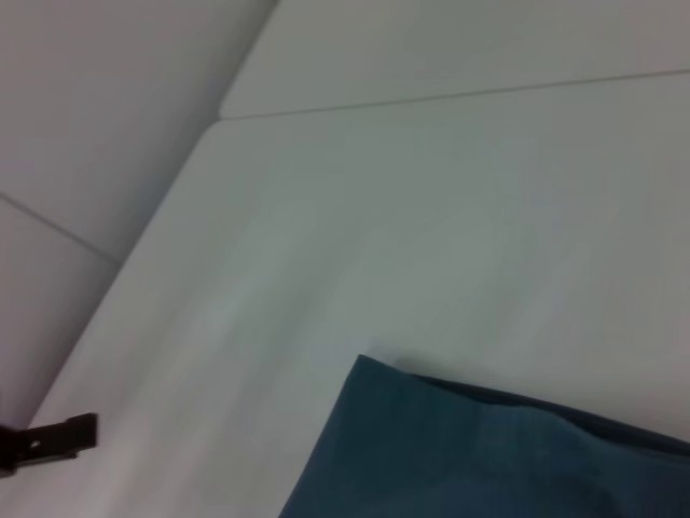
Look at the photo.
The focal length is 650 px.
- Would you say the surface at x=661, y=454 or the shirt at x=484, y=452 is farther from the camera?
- The shirt at x=484, y=452
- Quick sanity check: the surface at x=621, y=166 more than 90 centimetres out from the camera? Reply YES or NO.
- NO
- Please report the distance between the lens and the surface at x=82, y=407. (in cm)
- 66.9 centimetres
